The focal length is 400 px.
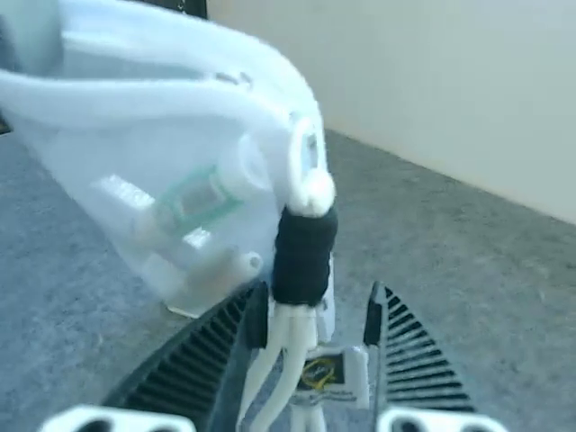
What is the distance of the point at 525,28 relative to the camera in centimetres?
38.4

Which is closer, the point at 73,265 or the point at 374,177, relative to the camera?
the point at 73,265

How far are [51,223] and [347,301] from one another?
0.264 meters

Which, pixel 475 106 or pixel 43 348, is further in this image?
pixel 475 106

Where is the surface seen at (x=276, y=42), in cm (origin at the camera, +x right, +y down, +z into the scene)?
(-3.4, -26.3, 61.6)

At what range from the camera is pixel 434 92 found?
0.473 meters

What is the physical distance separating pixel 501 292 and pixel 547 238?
0.109 metres

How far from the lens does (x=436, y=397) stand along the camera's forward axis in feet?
0.268

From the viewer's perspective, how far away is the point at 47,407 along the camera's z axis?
0.722 ft

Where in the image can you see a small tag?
(326, 373)

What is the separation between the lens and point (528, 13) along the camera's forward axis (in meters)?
0.377

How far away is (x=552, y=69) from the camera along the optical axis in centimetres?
38.3

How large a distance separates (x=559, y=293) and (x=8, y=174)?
1.717 feet

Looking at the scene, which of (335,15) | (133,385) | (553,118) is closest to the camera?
(133,385)

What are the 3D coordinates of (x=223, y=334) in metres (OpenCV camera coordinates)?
(-0.019, 0.030, 0.103)

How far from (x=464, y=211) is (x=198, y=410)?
388 mm

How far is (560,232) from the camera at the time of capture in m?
0.396

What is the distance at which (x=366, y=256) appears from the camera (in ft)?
1.129
